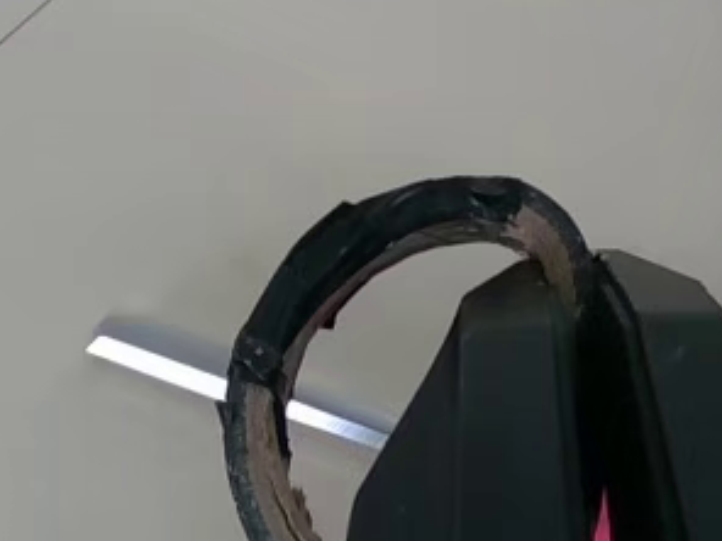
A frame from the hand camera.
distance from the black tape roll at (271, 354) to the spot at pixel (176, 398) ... 13 centimeters
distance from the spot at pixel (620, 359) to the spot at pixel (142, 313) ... 17 centimeters
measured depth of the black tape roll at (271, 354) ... 9 centimeters
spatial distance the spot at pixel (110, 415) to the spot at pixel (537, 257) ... 15 centimeters
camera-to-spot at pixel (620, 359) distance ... 7 centimeters
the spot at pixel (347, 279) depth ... 9 centimeters
